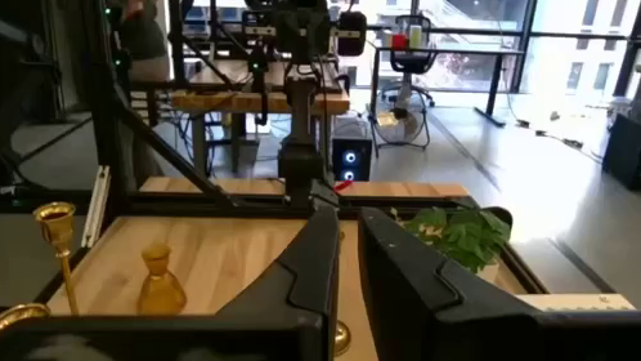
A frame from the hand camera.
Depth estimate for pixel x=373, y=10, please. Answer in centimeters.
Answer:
453.0cm
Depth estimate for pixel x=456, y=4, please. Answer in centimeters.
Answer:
449.2cm
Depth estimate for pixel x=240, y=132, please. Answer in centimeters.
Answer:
319.3cm
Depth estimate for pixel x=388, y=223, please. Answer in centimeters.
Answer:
9.6cm
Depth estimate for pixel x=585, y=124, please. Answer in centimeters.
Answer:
428.1cm
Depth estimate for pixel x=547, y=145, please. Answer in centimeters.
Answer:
390.4cm
